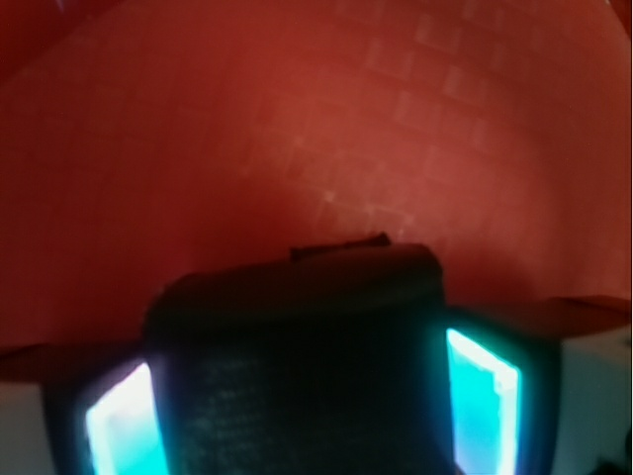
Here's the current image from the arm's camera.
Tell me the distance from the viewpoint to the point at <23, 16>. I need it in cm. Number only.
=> 5.2
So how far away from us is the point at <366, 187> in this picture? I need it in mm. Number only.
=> 65
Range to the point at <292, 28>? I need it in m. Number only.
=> 0.061
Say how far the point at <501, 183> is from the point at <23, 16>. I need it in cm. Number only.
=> 9.9
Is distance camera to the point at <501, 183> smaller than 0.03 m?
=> No
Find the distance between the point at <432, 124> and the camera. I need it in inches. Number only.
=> 2.5
